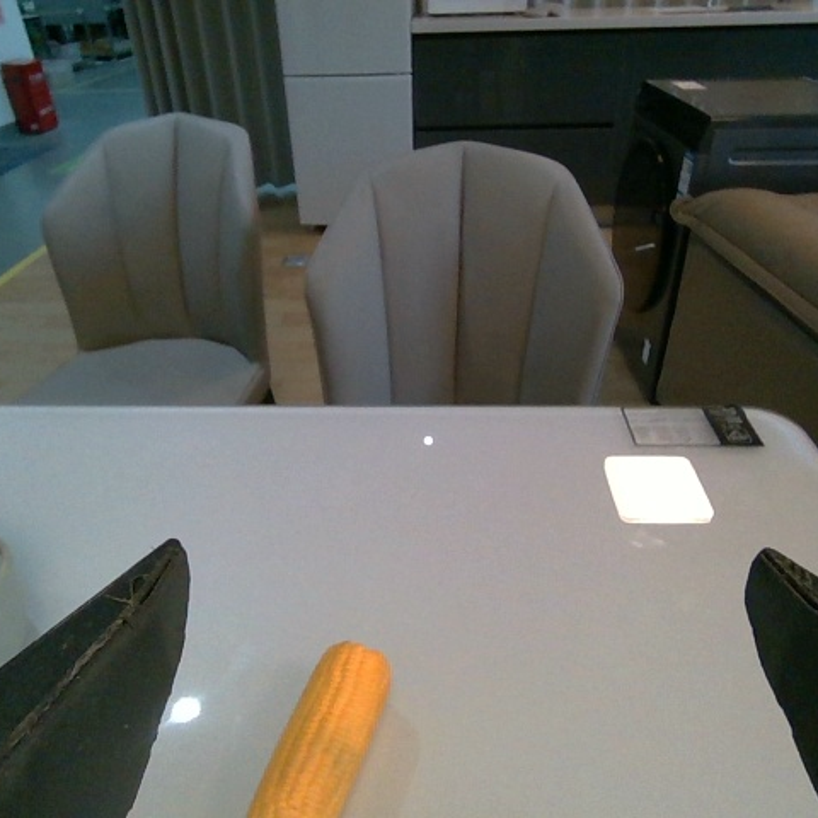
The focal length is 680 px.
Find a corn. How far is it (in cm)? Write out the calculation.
Position in the image: (326, 740)
Endpoints: (289, 723), (364, 756)
Apparent size = sqrt((364 - 289)^2 + (756 - 723)^2) = 82 px
Physical size: about 4.7 cm
Depth = focal length * physical size / apparent size = 680 * 4.7 / 82 = 39.0 cm
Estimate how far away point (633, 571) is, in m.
0.574
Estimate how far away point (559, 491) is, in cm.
66.4
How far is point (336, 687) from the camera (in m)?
0.407
